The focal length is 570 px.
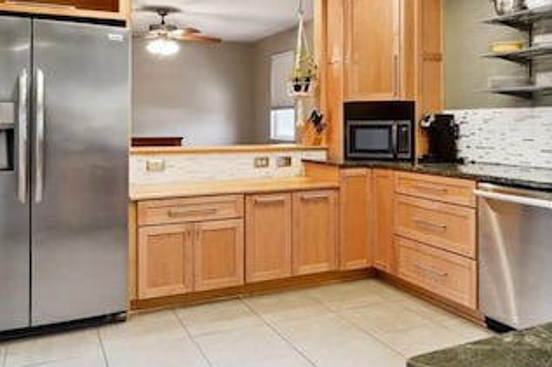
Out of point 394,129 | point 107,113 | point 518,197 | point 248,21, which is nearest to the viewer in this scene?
point 518,197

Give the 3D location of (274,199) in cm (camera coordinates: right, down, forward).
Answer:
(0, 10, 398)

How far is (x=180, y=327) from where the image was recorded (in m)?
3.49

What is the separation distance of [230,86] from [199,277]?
5709 mm

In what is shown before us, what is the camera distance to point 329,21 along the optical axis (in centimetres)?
461

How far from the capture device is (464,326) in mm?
3344

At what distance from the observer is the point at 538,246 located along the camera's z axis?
9.38 ft

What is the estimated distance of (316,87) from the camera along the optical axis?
4.74 meters

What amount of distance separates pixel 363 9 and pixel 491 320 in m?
2.48

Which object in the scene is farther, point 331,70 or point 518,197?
point 331,70

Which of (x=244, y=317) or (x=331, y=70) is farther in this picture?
(x=331, y=70)

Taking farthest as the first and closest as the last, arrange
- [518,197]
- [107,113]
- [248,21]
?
1. [248,21]
2. [107,113]
3. [518,197]

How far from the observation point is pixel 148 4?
619cm

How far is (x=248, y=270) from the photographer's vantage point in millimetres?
3929

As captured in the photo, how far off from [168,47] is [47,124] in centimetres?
361

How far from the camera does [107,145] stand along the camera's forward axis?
344 centimetres

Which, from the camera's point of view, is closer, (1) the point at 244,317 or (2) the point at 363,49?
(1) the point at 244,317

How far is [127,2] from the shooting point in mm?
3536

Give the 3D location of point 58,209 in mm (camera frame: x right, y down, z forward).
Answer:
(-1216, 133, 3382)

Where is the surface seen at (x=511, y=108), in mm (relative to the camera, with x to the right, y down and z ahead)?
(1627, -517, 3744)

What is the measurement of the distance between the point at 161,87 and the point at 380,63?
5120 millimetres

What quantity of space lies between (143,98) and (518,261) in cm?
674

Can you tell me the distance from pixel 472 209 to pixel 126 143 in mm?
2097
